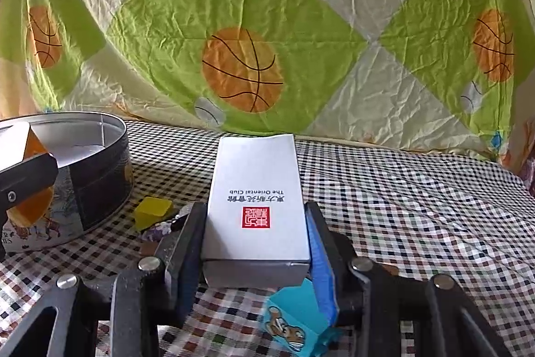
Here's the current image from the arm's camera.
For a 2 centimetres opening, is the white box at (256,242) narrow enough? (Y/N) N
Is the yellow block at (151,211) farther from the camera than the white box at (256,242), or is it the other way around? the yellow block
What depth would a depth sensor at the camera report for the red stamp at (256,217)? 10.9 centimetres
Find the real distance, not the image one, between the yellow block at (151,211) and the white box at (256,242). 16.2 centimetres
